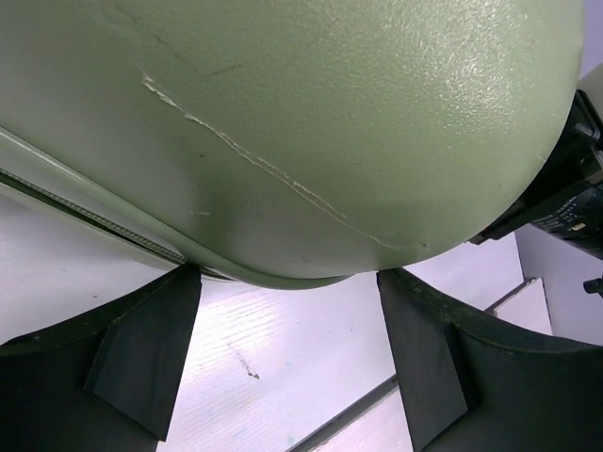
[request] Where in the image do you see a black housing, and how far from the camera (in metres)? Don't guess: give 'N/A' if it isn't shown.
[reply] (556, 179), 0.20 m
